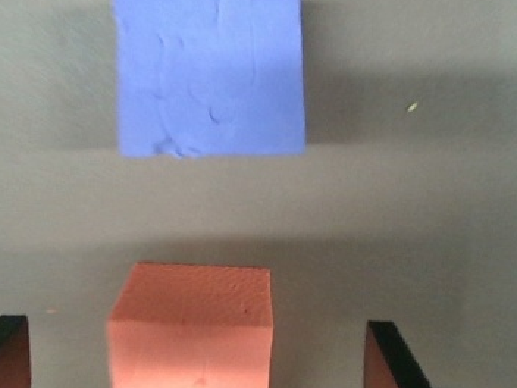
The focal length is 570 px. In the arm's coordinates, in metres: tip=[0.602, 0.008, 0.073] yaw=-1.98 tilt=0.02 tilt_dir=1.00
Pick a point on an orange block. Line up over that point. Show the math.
Orange block: pixel (191, 366)
Going straight down, the gripper lands at: (207, 296)
Gap right in the picture ≈ -0.005 m
Gap up in the picture ≈ -0.019 m
Picture right, in the arm's axes = (cos(yaw), sin(yaw)) = (cos(-1.98), sin(-1.98)) = (-0.398, -0.917)
Picture up, in the arm's axes = (-sin(yaw), cos(yaw)) = (0.917, -0.398)
Move = gap right * picture right + gap up * picture up = -0.005 * (-0.398, -0.917) + (-0.019) * (0.917, -0.398) = (-0.015, 0.012) m
Target = tip + move = (0.602, 0.008) + (-0.015, 0.012) = (0.587, 0.020) m
Distance to move = sqrt((-0.015)^2 + 0.012^2) = 0.019 m
Lined up to begin with (within 0.02 m)? 0.019 < 0.02, so yes
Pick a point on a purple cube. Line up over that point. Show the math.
Purple cube: pixel (210, 63)
Going straight down, the gripper lands at: (207, 296)
Gap right in the picture ≈ 0.004 m
Gap up in the picture ≈ 0.084 m
Picture right, in the arm's axes = (cos(yaw), sin(yaw)) = (cos(-1.98), sin(-1.98)) = (-0.398, -0.917)
Picture up, in the arm's axes = (-sin(yaw), cos(yaw)) = (0.917, -0.398)
Move = gap right * picture right + gap up * picture up = 0.004 * (-0.398, -0.917) + 0.084 * (0.917, -0.398) = (0.075, -0.037) m
Target = tip + move = (0.602, 0.008) + (0.075, -0.037) = (0.677, -0.029) m
Distance to move = sqrt(0.075^2 + (-0.037)^2) = 0.084 m
Lined up to begin with (within 0.02 m)? 0.084 >= 0.02, so no
